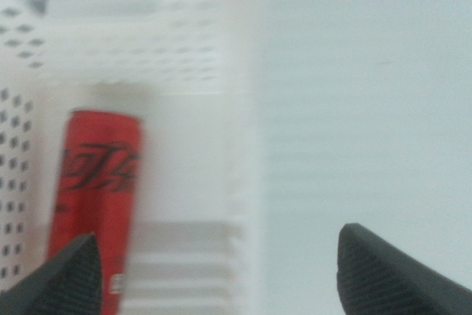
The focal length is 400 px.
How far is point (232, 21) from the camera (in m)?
0.234
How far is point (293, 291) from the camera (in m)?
0.318
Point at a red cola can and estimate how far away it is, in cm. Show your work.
Pixel: (103, 134)
Opposite edges: (55, 206), (131, 216)
Apparent span = sqrt((131 - 55)**2 + (216 - 206)**2) = 77 px
Physical span ~ 4.7 cm
Distance = focal length * physical span / apparent span = 400 * 4.7 / 77 = 24.4 cm
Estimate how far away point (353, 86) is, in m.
0.349
